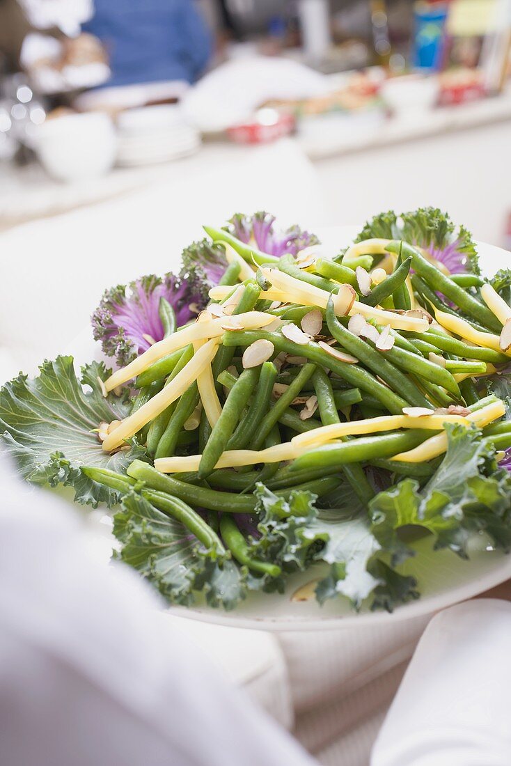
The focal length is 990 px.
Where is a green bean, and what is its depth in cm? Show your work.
Pixel: (213, 495)
Edge pixels: (121, 476), (330, 490)
Apparent span = √((330 − 121)² + (490 − 476)²) = 209 px
Real span ≈ 11.1 cm
Depth = focal length × real span / apparent span = 990 × 11.1 / 209 = 52.6 cm
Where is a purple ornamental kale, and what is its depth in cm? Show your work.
Pixel: (138, 315)
Edge pixels: (94, 339), (186, 283)
Apparent span = √((186 − 94)² + (339 − 283)²) = 108 px
Real span ≈ 6.8 cm
Depth = focal length × real span / apparent span = 990 × 6.8 / 108 = 62.3 cm
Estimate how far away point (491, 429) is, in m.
0.521
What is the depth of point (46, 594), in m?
0.333
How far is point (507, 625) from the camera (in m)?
0.514
